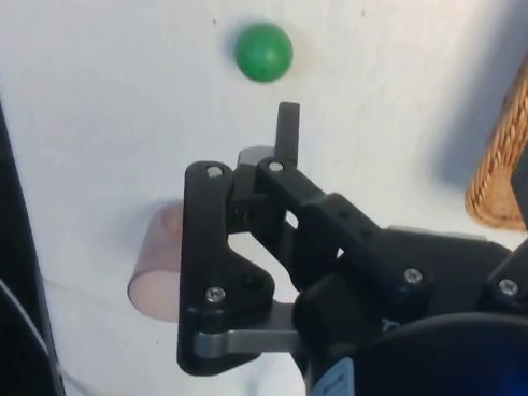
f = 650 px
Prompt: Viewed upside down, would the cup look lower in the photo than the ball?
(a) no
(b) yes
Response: (a) no

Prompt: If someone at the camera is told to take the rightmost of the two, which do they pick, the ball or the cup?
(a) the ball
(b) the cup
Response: (a) the ball

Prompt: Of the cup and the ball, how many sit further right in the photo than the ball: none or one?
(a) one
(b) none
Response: (b) none

